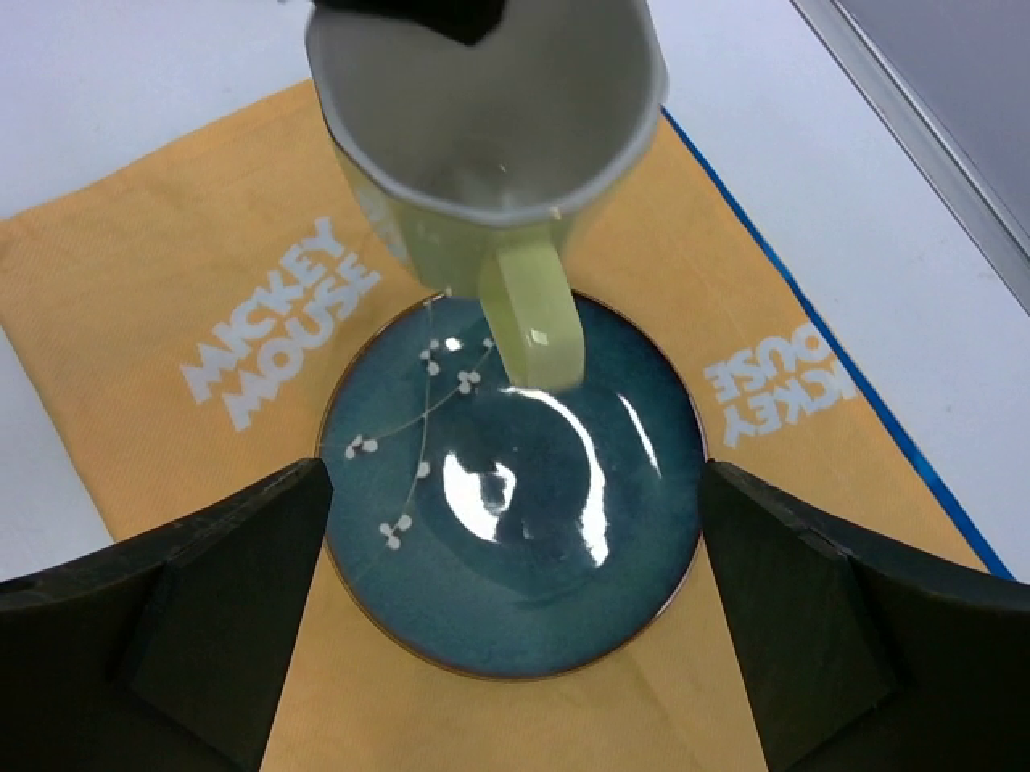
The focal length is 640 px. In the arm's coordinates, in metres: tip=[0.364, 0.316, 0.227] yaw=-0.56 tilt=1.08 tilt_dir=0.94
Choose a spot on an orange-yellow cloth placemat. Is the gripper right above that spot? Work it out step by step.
Orange-yellow cloth placemat: pixel (158, 288)
Going straight down, the gripper lands at: (471, 502)
Gap right in the picture: about -0.182 m
Gap up in the picture: about 0.123 m
Picture right, in the arm's axes = (cos(yaw), sin(yaw)) = (cos(-0.56), sin(-0.56)) = (0.847, -0.531)
Picture up, in the arm's axes = (-sin(yaw), cos(yaw)) = (0.531, 0.847)
Move = gap right * picture right + gap up * picture up = -0.182 * (0.847, -0.531) + 0.123 * (0.531, 0.847) = (-0.089, 0.201) m
Goal = tip + move = (0.364, 0.316) + (-0.089, 0.201) = (0.275, 0.517) m
Distance to move = sqrt((-0.089)^2 + 0.201^2) = 0.220 m
Lined up (within 0.02 m)? 0.220 >= 0.02, so no
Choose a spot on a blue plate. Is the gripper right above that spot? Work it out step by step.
Blue plate: pixel (512, 526)
Going straight down, the gripper lands at: (471, 502)
Gap right in the picture: about 0.023 m
Gap up in the picture: about -0.013 m
Picture right, in the arm's axes = (cos(yaw), sin(yaw)) = (cos(-0.56), sin(-0.56)) = (0.847, -0.531)
Picture up, in the arm's axes = (-sin(yaw), cos(yaw)) = (0.531, 0.847)
Move = gap right * picture right + gap up * picture up = 0.023 * (0.847, -0.531) + (-0.013) * (0.531, 0.847) = (0.013, -0.023) m
Goal = tip + move = (0.364, 0.316) + (0.013, -0.023) = (0.377, 0.293) m
Distance to move = sqrt(0.013^2 + (-0.023)^2) = 0.026 m
Lined up (within 0.02 m)? 0.026 >= 0.02, so no
